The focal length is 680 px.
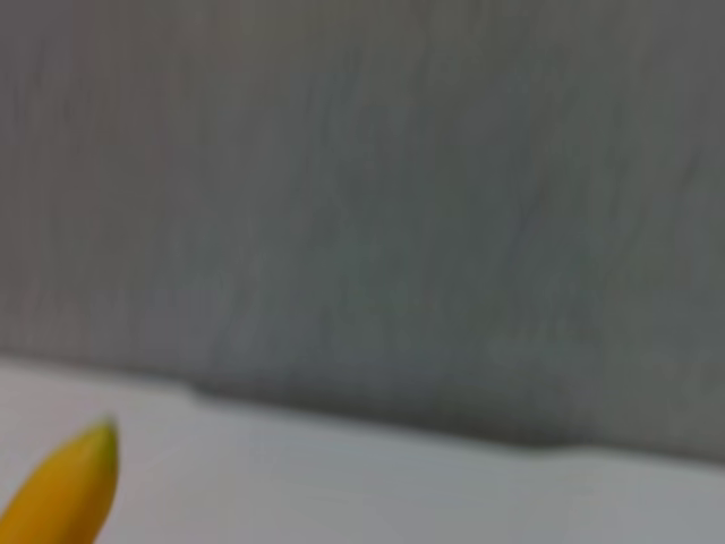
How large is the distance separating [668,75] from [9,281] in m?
0.661

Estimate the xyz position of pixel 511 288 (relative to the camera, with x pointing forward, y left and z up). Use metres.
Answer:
(0.564, -0.116, -0.012)

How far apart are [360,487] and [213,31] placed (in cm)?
39.7

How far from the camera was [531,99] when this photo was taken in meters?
0.521

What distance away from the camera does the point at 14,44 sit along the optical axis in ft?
2.143

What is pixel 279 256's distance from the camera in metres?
0.630

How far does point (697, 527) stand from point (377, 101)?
0.390m

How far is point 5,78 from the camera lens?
664 millimetres

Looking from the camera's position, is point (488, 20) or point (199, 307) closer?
point (488, 20)

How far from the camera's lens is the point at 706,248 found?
1.674ft

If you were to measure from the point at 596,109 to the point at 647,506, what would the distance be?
289mm

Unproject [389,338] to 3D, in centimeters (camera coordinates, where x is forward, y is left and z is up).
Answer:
(61.3, -1.7, -5.8)

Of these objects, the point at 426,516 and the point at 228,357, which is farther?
the point at 228,357

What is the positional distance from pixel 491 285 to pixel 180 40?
0.342m

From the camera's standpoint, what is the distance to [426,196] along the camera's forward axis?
0.567 meters

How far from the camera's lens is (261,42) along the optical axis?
0.579 metres

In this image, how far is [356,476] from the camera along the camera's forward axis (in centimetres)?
54.4

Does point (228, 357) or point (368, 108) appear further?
point (228, 357)

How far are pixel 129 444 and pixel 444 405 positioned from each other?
0.278 meters

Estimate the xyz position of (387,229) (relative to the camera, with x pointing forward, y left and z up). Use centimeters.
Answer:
(58.7, -1.5, 3.8)

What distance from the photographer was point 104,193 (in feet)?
2.192
